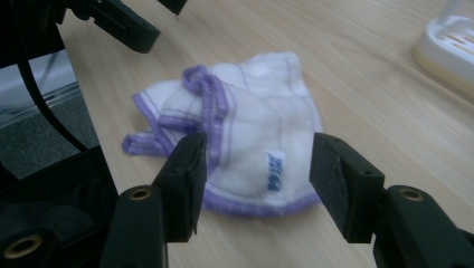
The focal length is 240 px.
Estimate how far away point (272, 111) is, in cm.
16.5
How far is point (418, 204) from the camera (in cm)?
6.2
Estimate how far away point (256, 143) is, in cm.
15.1
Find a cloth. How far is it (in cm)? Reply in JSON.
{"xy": [244, 102], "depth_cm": 15.9}
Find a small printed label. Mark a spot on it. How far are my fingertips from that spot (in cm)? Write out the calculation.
Where the fingertips would meet: pixel (255, 148), depth ≈ 11.2 cm
Small printed label: pixel (275, 155), depth ≈ 15.2 cm
Ahead = object depth − fingertip depth = 15.2 − 11.2 = 4.0 cm
Right of the fingertips ≈ 1.5 cm
Down from the fingertips ≈ 0.7 cm
Straight-line distance = √(ahead² + right² + down²) = √(4.0² + 1.5² + 0.7²) = 4.3 cm
